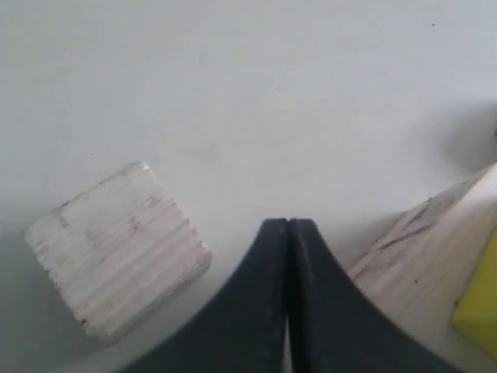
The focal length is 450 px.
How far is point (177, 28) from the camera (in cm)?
26.6
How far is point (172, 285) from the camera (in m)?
0.168
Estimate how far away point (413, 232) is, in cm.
18.4
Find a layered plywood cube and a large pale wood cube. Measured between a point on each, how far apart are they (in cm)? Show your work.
Layered plywood cube: pixel (414, 272), depth ≈ 15.7 cm
Large pale wood cube: pixel (117, 249), depth ≈ 16.7 cm
Offset in the image plane ≈ 10.7 cm
Depth offset = 16.7 - 15.7 = 1.0 cm
Distance = sqrt(offset in the image plane^2 + depth offset^2) = sqrt(10.7^2 + 1.0^2) = 10.7 cm
